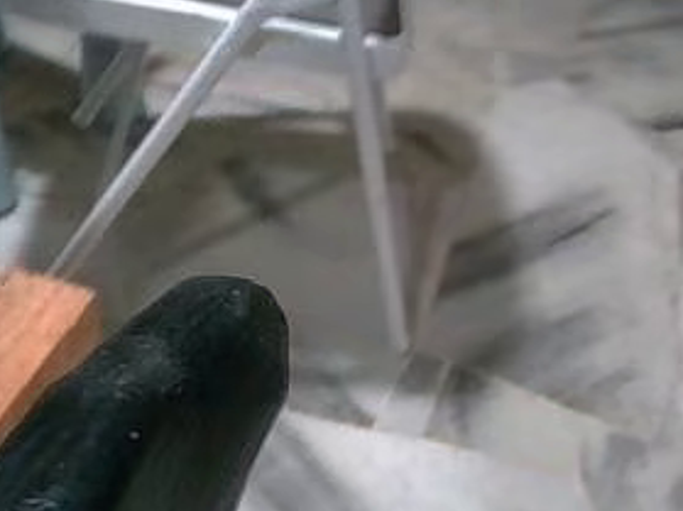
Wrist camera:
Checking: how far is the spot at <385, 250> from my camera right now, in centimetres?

108.3 centimetres.

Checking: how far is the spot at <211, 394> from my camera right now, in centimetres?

8.6 centimetres.

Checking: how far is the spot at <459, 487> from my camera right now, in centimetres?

103.9 centimetres.

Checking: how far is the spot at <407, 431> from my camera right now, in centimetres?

109.1 centimetres.

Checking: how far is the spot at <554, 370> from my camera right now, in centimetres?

118.1 centimetres.

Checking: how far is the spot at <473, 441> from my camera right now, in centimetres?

108.9 centimetres.

